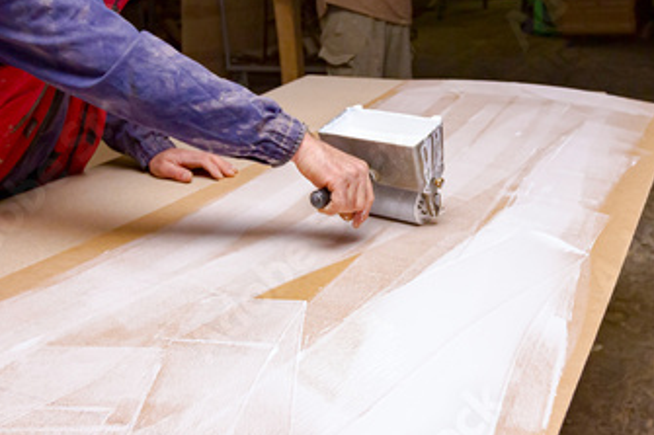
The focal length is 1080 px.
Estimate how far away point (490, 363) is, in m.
1.685
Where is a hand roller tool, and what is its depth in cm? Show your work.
Pixel: (393, 160)
Opposite edges: (342, 114), (440, 205)
Apparent span = √((440 − 342)² + (205 − 114)²) = 134 px
Actual span ≈ 25.6 cm
Distance from the camera = focal length × actual span / apparent span = 1080 × 25.6 / 134 = 206.3 cm
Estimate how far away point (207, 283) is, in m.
1.904
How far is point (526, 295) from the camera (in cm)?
185.1
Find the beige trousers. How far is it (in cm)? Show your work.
Pixel: (366, 45)
Opposite edges: (323, 34), (412, 61)
Apparent span = √((412 − 323)² + (61 − 34)²) = 93 px
Actual span ≈ 35.2 cm
Distance from the camera = focal length × actual span / apparent span = 1080 × 35.2 / 93 = 408.8 cm
